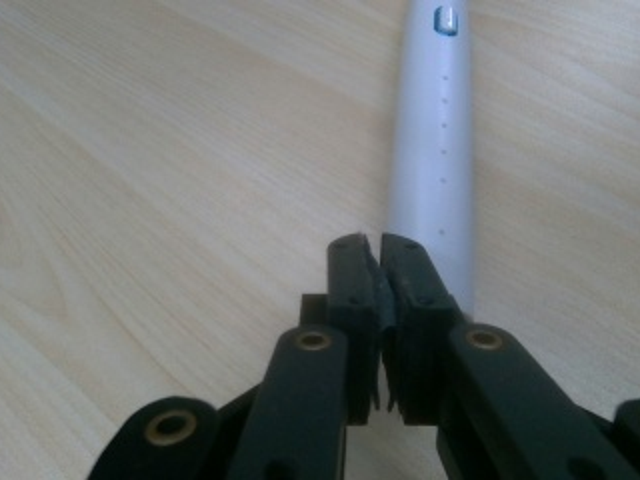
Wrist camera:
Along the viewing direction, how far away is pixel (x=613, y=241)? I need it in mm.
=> Close to 131 millimeters.
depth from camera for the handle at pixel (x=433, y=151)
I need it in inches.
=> Looks like 4.9 inches.
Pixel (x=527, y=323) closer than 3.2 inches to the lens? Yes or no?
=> no
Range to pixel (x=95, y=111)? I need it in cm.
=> 19.3 centimeters, roughly.
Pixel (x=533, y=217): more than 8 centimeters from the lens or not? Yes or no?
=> yes
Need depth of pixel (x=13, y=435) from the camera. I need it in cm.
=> Close to 13.4 centimeters.
